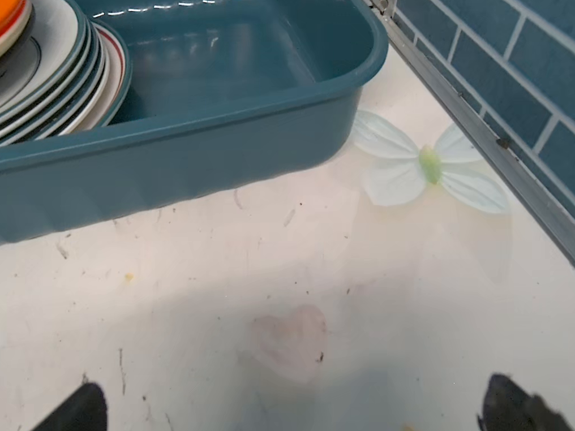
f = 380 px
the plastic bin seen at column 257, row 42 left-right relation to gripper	Left.
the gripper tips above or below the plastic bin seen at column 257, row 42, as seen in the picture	Below.
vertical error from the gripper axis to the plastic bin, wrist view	Up by 4.0 cm.
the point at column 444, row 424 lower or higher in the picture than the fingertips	Lower.
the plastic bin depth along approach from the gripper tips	27.3 cm.
